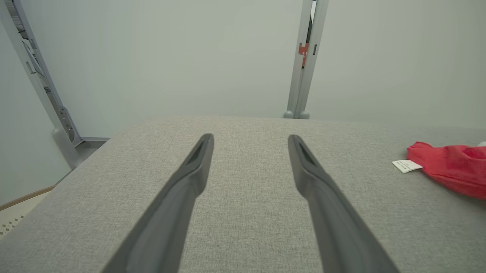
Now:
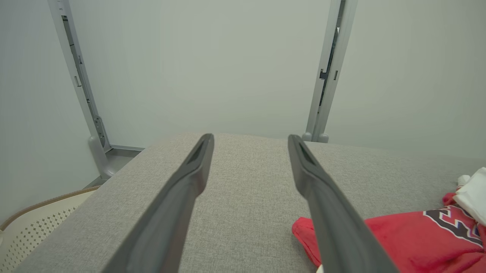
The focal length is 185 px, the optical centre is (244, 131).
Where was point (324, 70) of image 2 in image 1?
[303, 44]
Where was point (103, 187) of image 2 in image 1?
[64, 181]
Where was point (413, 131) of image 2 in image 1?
[390, 104]
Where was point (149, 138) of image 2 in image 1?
[123, 128]
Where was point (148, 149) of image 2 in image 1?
[115, 137]
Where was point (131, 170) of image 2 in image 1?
[95, 161]
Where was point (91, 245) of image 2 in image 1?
[47, 246]
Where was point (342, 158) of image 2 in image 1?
[322, 132]
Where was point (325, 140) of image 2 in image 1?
[307, 117]
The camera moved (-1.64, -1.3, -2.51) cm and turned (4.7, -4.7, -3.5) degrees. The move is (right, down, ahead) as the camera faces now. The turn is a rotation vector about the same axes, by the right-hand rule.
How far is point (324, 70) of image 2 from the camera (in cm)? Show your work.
In image 1: (303, 44)
Lens distortion: small
Without the rotation = (303, 44) rotated by (-4.7, 4.7, 3.5) degrees = (323, 64)
Parallax in y = 64 − 70 = -6 px, too small to triangulate
Estimated depth ≈ 67.4 cm
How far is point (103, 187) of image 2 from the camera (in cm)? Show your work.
In image 1: (64, 181)
Lens distortion: too large to triangulate
Estimated depth ≈ 31.5 cm
